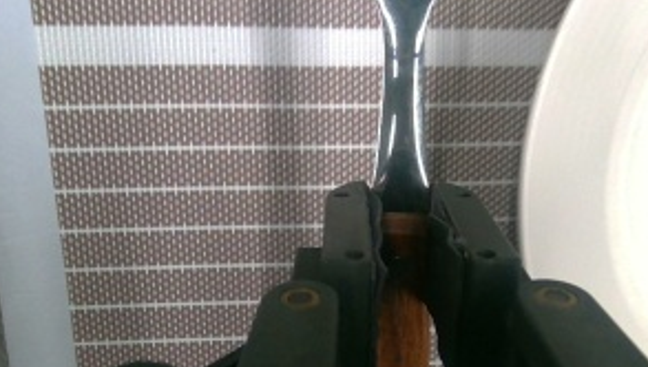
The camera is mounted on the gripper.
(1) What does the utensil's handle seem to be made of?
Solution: Brown wood
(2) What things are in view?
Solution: There is a black gripper, a metal utensil with a brown handle, a striped mat and part of a white plate.
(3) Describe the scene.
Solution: A black gripper is closed around the brown handle of a shiny metal utensil, whose far end is out of view. Beneath it is a brown woven mat with white stripes. Part of a white plate is visible on the right.
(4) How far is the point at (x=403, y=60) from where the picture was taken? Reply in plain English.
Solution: Around 95 mm.
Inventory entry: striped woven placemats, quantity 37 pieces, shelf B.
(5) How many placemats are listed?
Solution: The entry lists 37 pieces.
